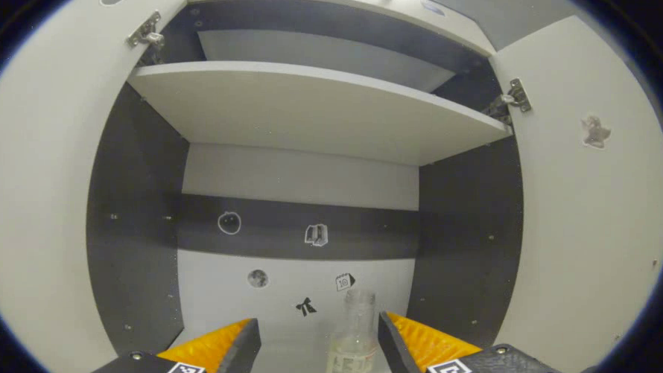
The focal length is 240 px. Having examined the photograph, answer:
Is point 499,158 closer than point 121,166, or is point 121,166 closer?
point 121,166

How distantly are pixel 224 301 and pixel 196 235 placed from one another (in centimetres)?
16.0

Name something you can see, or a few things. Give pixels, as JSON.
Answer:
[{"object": "clear glass bottle", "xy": [352, 351]}]

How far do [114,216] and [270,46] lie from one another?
0.391 m

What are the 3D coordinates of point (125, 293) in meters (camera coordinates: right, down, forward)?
(-0.246, 0.144, 0.176)

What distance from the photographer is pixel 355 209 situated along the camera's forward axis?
47.1 centimetres

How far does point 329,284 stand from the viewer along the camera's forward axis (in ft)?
1.423

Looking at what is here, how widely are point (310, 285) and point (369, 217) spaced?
195 mm

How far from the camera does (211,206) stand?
402 millimetres

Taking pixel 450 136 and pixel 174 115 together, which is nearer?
pixel 174 115

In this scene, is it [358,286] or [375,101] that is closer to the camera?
[375,101]

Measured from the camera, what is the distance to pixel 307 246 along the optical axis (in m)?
0.436

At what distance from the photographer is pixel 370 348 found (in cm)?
23.0

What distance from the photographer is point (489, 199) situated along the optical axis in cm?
32.2

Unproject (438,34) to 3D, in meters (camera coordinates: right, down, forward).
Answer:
(0.179, -0.282, 0.282)

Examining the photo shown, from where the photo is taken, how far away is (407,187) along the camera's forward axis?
51.2cm

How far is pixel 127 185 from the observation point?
20.3cm

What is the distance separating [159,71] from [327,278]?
470 mm
